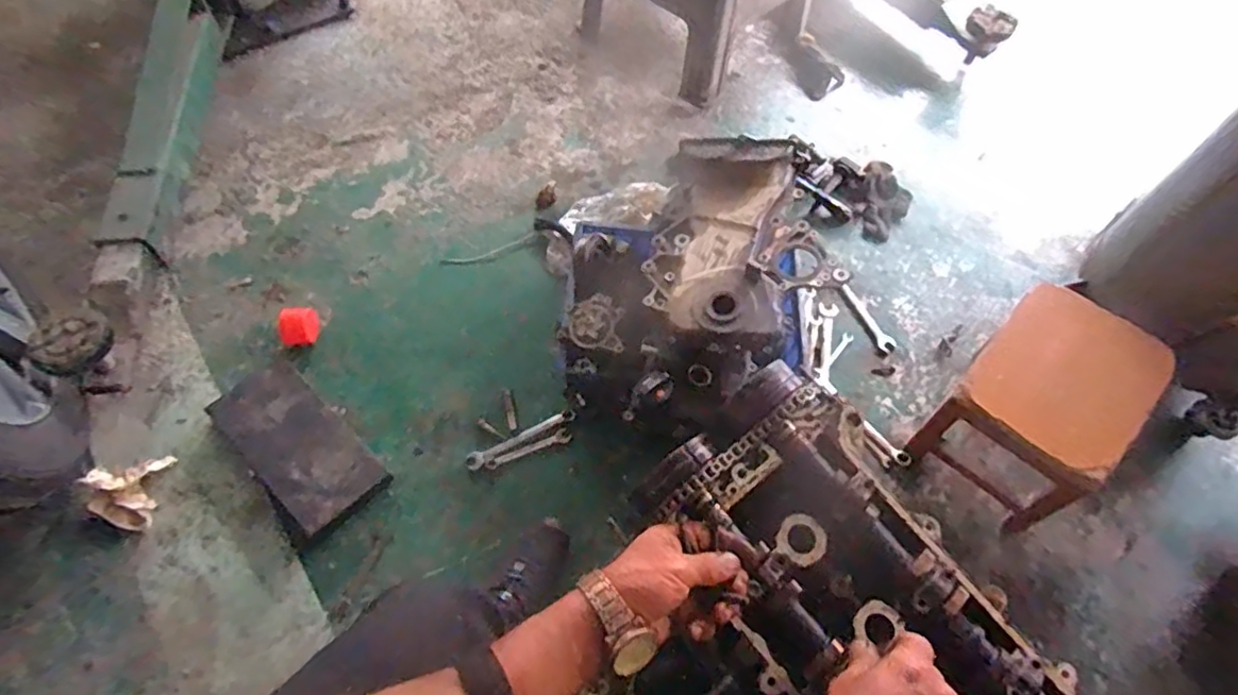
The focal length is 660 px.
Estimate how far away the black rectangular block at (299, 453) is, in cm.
111.8
